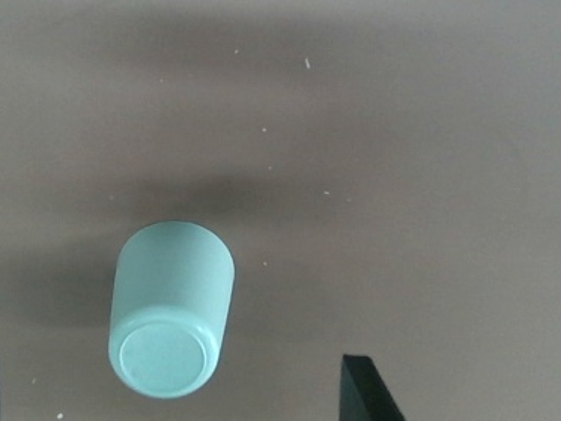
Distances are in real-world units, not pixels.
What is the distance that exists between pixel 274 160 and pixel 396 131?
7.3 centimetres

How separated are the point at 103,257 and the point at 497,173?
9.72 inches

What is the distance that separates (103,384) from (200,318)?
0.15 m

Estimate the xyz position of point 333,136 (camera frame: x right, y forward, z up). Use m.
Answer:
(0.030, 0.343, 0.044)

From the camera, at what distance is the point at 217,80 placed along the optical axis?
32.3 centimetres

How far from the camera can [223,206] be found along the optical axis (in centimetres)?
35.6

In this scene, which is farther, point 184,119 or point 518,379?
point 518,379

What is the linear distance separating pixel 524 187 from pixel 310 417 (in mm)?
213

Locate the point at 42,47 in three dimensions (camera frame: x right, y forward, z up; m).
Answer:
(-0.132, 0.305, 0.091)

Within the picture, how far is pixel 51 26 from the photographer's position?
0.30 metres

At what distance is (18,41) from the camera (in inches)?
11.90

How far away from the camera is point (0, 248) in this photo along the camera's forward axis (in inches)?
13.94

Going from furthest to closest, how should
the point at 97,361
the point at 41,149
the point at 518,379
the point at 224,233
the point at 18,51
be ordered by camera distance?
the point at 518,379, the point at 97,361, the point at 224,233, the point at 41,149, the point at 18,51

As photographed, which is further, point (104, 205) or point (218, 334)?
point (104, 205)

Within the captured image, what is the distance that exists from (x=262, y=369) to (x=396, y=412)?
291 millimetres

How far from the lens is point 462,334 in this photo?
0.41 meters

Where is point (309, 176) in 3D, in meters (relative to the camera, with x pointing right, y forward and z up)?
(0.016, 0.353, 0.021)

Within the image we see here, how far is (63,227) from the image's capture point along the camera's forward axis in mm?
352

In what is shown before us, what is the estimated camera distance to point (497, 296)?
0.40 m

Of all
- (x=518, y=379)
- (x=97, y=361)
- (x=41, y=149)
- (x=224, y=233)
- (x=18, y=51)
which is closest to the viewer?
(x=18, y=51)

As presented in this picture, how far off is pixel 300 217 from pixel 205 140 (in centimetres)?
7.6

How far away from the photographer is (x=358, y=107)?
33.8 centimetres

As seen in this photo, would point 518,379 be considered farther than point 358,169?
Yes
